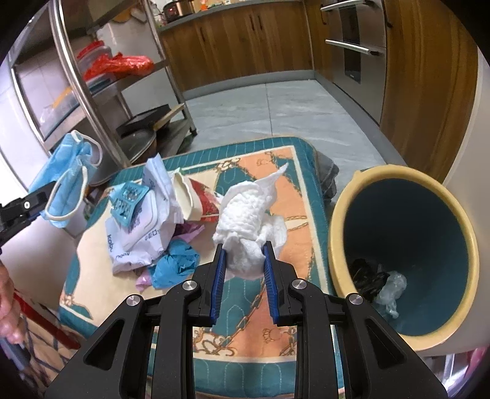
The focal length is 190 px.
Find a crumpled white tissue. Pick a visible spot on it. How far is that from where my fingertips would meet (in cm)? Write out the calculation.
Where the fingertips would meet: at (247, 255), depth ≈ 12.9 cm
Crumpled white tissue: at (248, 212), depth ≈ 12.1 cm
Forward = object depth - fingertip depth = 12.1 - 12.9 = -0.8 cm
Right of the fingertips ≈ 0.1 cm
Down from the fingertips ≈ -3.1 cm
Total distance = √(forward² + right² + down²) = √((-0.8)² + 0.1² + (-3.1)²) = 3.2 cm
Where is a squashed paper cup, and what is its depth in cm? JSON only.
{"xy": [196, 199], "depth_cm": 22.3}
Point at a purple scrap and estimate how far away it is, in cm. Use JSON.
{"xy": [187, 229], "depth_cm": 23.7}
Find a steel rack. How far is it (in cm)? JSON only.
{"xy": [101, 101], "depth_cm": 33.2}
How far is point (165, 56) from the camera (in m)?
0.618
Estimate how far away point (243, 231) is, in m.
0.111
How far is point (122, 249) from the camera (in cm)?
24.3
